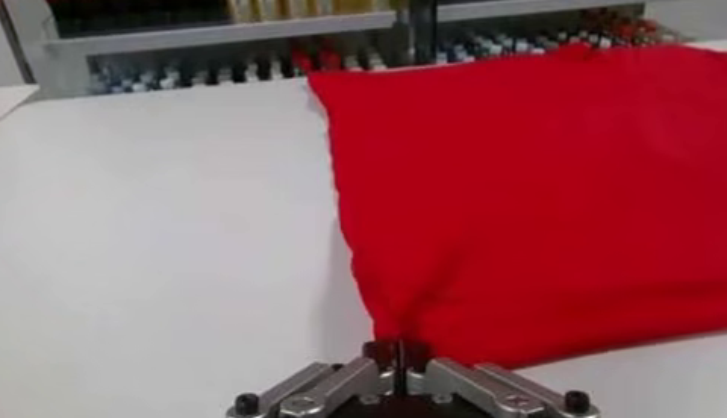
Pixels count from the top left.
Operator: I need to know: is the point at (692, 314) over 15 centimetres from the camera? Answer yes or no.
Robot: yes
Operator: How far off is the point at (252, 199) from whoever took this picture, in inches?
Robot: ~14.5 inches
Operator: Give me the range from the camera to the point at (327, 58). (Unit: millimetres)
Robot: ~1439 millimetres
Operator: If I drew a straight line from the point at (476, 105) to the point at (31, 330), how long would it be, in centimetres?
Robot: ~40.8 centimetres
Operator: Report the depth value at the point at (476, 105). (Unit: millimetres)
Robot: ~497 millimetres
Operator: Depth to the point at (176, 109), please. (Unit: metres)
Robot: ~0.541 metres
